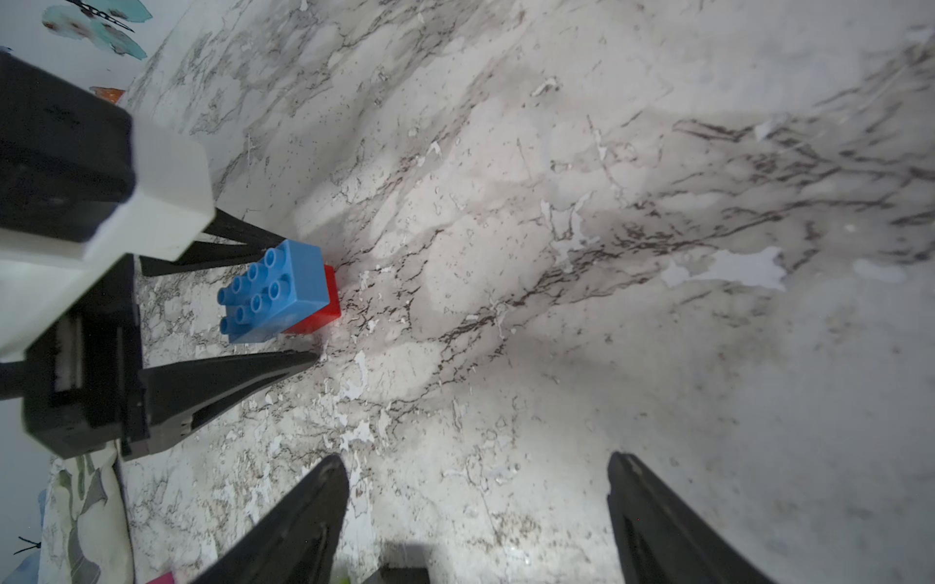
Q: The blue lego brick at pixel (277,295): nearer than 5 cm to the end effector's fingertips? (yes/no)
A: no
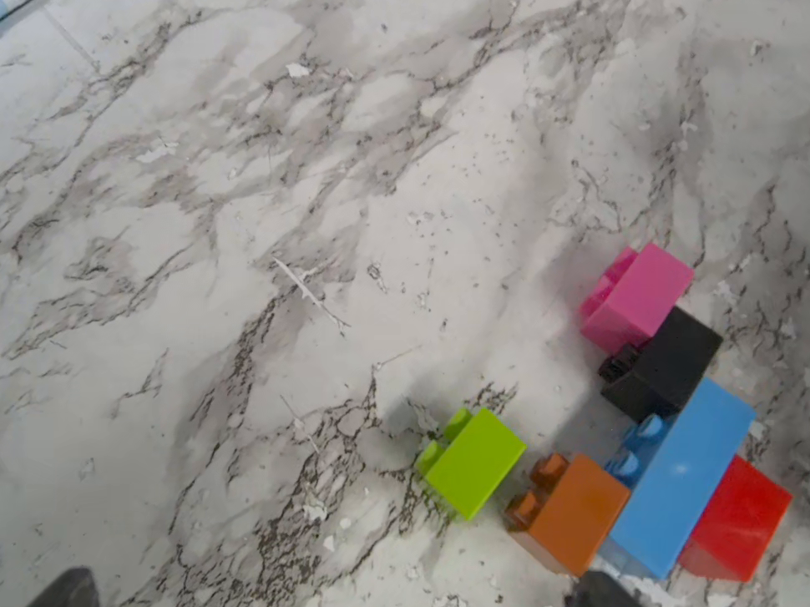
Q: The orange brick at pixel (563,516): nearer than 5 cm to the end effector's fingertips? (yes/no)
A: no
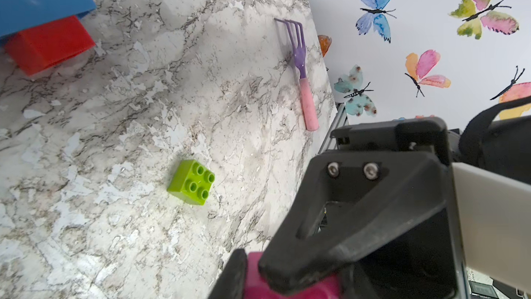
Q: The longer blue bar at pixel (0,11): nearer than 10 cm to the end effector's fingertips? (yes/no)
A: no
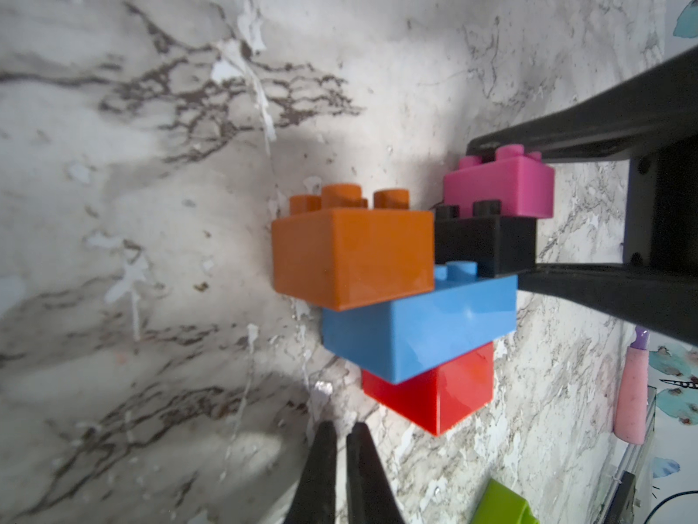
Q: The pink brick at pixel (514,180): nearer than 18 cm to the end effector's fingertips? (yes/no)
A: yes
